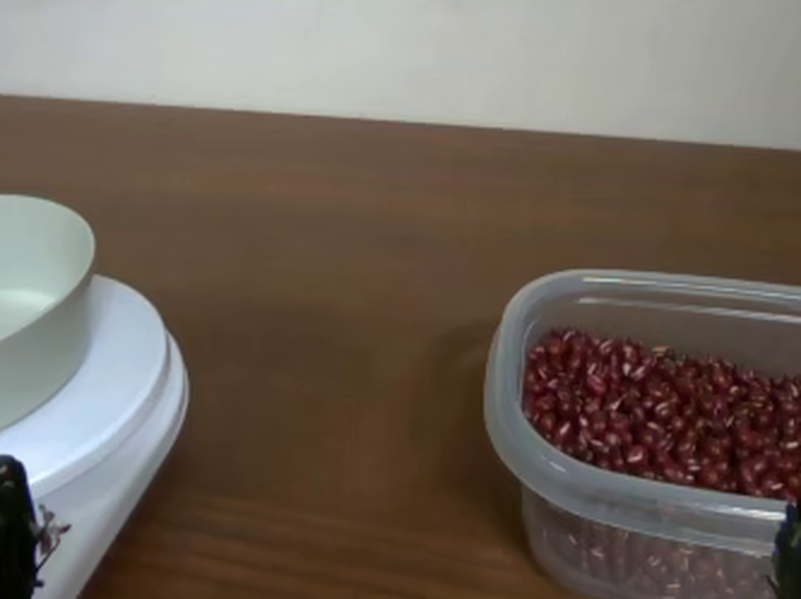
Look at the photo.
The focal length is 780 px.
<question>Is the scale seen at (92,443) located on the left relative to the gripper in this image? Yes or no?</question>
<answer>Yes.</answer>
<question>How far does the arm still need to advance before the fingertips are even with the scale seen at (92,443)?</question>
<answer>About 14.7 cm.</answer>
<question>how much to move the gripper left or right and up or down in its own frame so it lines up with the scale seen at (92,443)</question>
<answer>Left: 11.8 cm; down: 11.9 cm.</answer>
